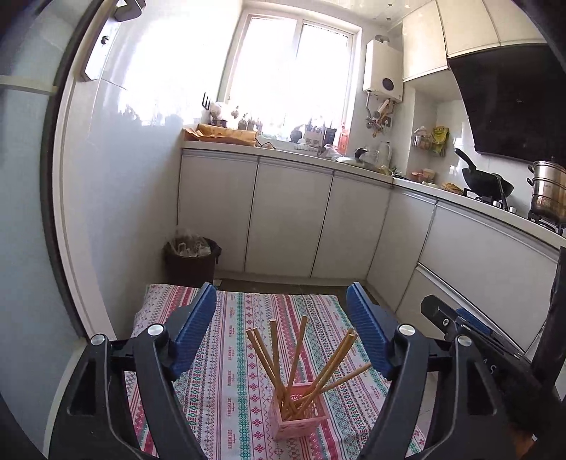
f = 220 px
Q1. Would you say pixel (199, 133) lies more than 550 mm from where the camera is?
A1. Yes.

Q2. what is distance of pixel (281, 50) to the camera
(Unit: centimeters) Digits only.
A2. 142.9

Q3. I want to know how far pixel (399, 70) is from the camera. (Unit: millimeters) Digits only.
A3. 1274

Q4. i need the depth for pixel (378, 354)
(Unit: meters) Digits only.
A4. 0.079

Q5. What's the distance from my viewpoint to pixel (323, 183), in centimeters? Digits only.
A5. 116.1

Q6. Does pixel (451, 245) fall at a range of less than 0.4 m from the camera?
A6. No.

